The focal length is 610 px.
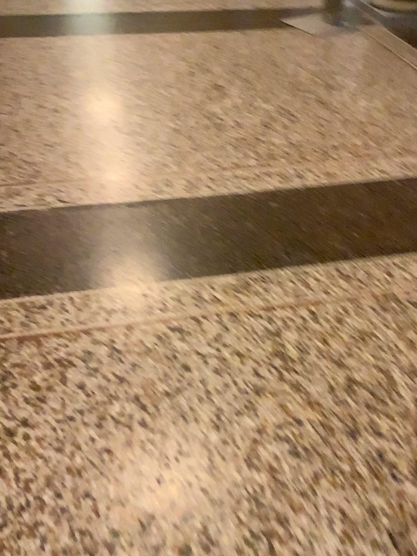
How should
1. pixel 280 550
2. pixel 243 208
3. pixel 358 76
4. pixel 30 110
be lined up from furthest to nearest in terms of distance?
pixel 358 76 > pixel 30 110 > pixel 243 208 > pixel 280 550

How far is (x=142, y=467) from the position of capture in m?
1.42

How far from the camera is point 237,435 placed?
4.92 feet

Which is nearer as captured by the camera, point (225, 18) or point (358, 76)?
point (358, 76)

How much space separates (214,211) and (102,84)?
4.99 feet

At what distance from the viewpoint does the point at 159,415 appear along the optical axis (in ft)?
5.07

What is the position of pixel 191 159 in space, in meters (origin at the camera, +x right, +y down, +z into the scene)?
(-0.08, -0.52, 2.74)

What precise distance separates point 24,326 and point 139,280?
15.4 inches

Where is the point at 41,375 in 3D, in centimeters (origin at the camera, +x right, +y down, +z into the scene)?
(-45, 26, 165)

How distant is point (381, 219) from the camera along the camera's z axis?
2359mm

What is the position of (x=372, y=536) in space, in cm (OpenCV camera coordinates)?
(35, 55, 128)

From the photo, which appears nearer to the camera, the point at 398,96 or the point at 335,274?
the point at 335,274

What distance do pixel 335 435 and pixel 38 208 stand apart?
1.44 meters

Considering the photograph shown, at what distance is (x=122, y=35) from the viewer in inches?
172

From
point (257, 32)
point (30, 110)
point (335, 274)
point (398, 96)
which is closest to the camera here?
point (335, 274)

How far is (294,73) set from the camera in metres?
3.75

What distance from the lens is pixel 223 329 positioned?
182 centimetres

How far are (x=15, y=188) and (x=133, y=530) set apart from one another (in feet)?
5.27

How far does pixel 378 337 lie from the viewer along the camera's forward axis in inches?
70.9

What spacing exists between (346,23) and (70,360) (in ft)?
12.4

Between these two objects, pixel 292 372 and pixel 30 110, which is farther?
pixel 30 110

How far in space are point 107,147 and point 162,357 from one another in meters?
1.40

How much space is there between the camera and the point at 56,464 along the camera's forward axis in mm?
1422
